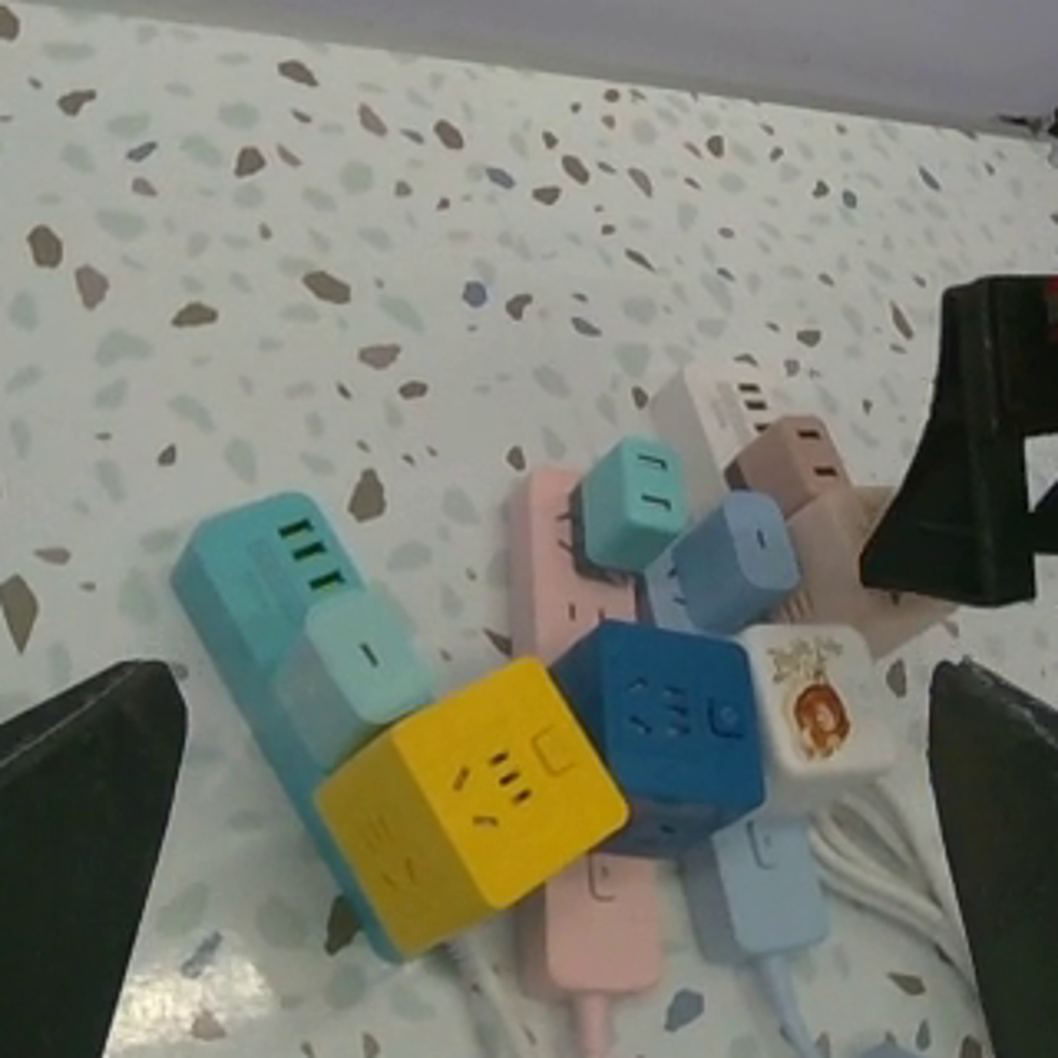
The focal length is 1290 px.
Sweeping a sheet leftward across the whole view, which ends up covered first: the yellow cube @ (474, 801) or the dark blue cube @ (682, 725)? the dark blue cube
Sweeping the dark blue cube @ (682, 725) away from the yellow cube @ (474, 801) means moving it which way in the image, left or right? right
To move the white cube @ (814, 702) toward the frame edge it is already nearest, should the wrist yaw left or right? left
